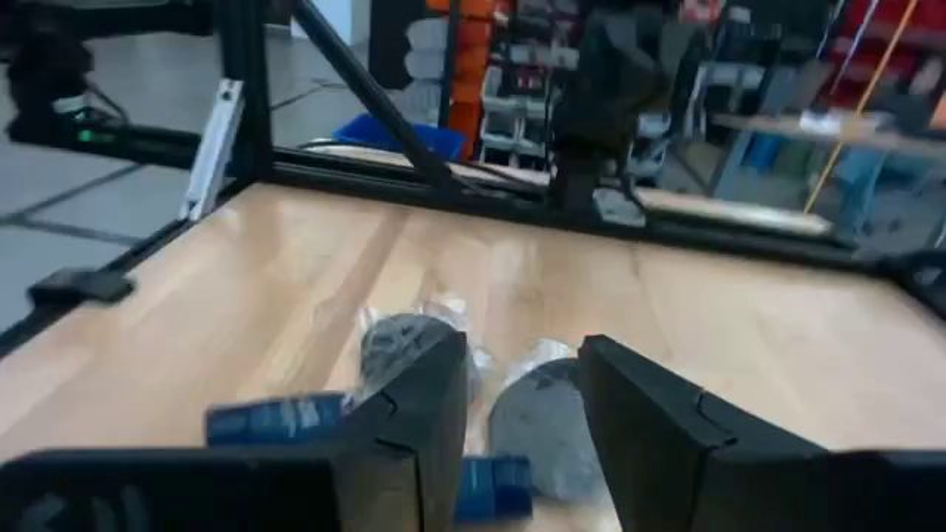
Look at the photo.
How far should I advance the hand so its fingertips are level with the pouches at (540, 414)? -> 13 cm
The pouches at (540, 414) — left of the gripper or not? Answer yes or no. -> no
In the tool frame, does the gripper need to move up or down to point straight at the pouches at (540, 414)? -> down
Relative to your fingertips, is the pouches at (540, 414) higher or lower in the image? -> lower
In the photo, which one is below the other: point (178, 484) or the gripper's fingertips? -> point (178, 484)
